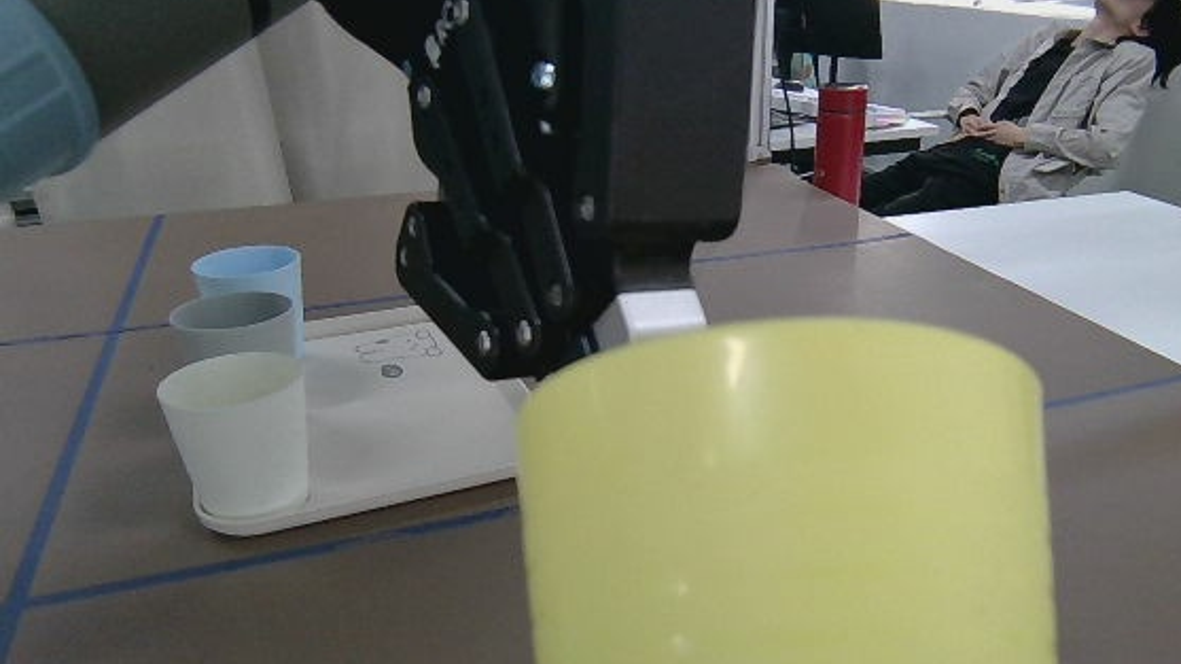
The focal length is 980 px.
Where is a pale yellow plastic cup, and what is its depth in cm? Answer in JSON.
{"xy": [789, 529], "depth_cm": 10.7}
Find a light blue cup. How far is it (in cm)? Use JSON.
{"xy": [261, 266], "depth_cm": 74.7}
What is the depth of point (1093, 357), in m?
0.786
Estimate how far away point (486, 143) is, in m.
0.224
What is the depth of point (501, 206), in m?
0.224
